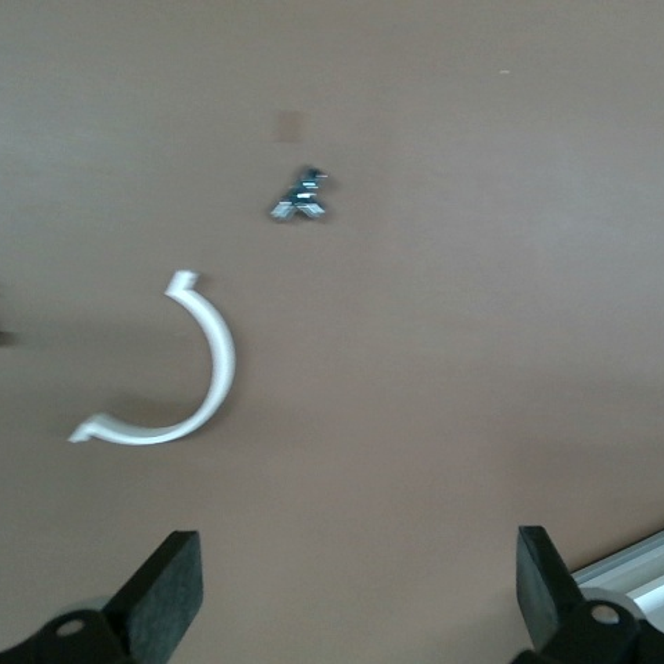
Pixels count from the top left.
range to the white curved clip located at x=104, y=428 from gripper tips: 44.2 centimetres
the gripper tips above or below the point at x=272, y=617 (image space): above
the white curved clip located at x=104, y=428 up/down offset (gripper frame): down 5.5 centimetres
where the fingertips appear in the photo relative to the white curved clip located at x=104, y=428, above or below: below
